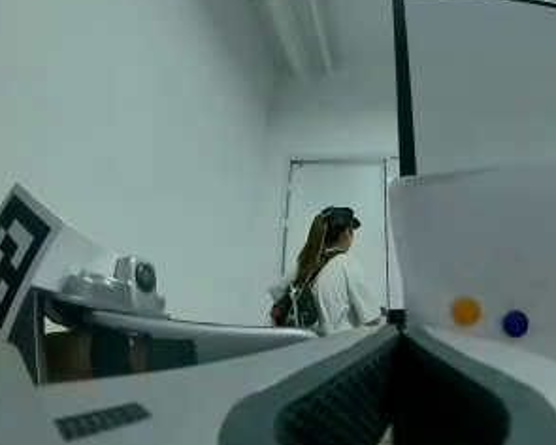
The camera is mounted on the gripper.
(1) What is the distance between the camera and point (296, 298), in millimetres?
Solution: 1376 millimetres
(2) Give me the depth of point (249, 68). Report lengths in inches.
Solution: 100.8 inches
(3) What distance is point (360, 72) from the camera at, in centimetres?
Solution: 274.2 centimetres
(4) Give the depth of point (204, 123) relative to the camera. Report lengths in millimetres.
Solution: 2082 millimetres
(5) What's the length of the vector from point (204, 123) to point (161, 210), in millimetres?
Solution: 713 millimetres
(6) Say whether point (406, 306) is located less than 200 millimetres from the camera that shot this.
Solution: No
